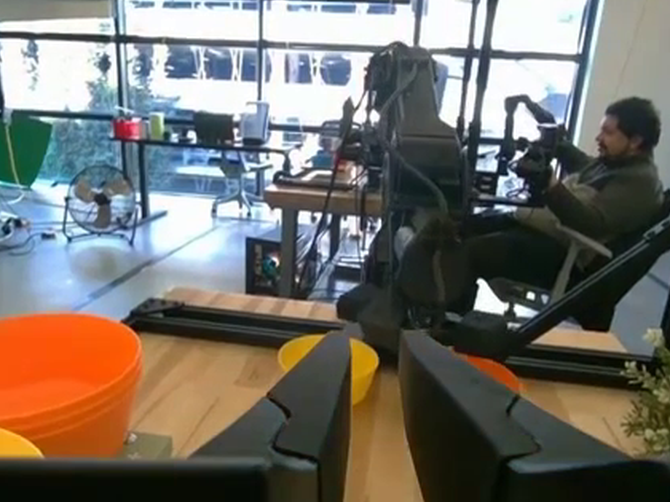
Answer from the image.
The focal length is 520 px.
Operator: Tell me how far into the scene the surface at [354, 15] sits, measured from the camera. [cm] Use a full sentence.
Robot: From where the picture was taken, the surface at [354, 15] is about 391 cm away.
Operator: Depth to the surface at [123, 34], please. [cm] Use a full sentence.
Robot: The image puts the surface at [123, 34] at a depth of 418 cm.
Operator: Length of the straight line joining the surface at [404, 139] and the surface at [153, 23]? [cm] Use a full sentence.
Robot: A string stretched from the surface at [404, 139] to the surface at [153, 23] would measure 429 cm.
